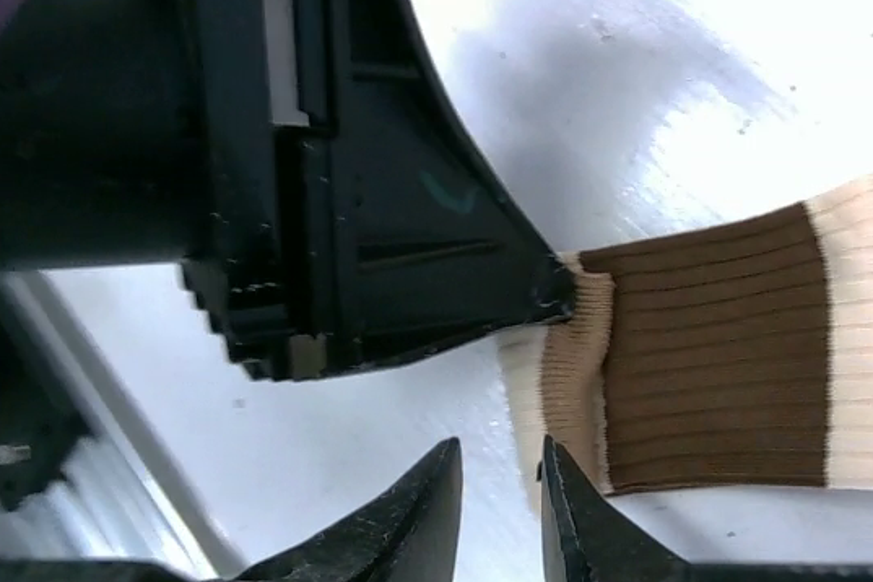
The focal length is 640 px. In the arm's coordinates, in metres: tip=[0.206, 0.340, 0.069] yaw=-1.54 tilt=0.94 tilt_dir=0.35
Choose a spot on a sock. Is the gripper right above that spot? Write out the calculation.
Sock: at (831, 340)
Going straight down, the gripper lands at: (576, 438)
Error right in the image ≈ 0.072 m
Error up in the image ≈ 0.030 m
Image right, in the arm's axes = (cos(yaw), sin(yaw)) = (cos(-1.54), sin(-1.54)) = (0.031, -1.000)
Image up, in the arm's axes = (-sin(yaw), cos(yaw)) = (1.000, 0.031)
Move = error right × image right + error up × image up = 0.072 × (0.031, -1.000) + 0.030 × (1.000, 0.031) = (0.032, -0.071) m
Target = tip + move = (0.206, 0.340) + (0.032, -0.071) = (0.238, 0.269) m
Length of the move = √(0.032² + (-0.071)²) = 0.078 m
Lined up (within 0.02 m)? 0.078 ≥ 0.02, so no
